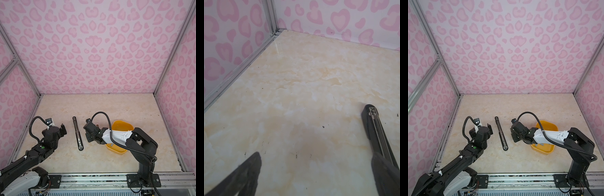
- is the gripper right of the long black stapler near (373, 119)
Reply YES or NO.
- NO
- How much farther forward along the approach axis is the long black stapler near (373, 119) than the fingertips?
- 4.8 in
